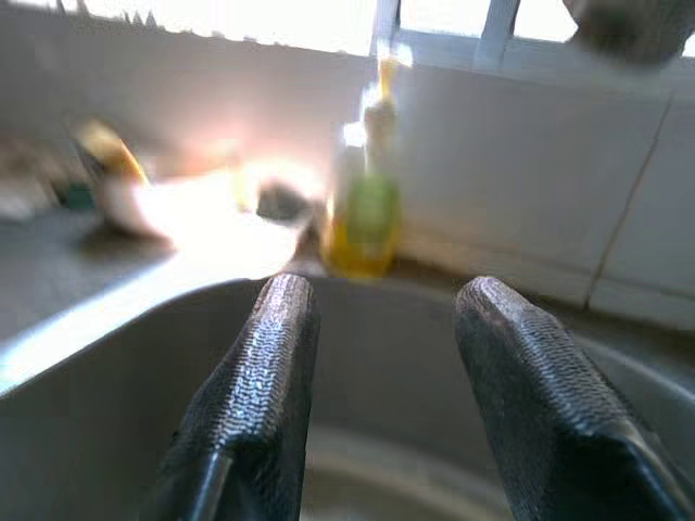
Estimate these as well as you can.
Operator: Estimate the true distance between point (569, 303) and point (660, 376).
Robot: Roughly 3.9 inches.
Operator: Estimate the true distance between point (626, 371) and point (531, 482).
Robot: Roughly 13.1 inches.
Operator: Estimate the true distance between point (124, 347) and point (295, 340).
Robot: Roughly 10.8 inches.
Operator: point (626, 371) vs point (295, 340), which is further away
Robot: point (626, 371)
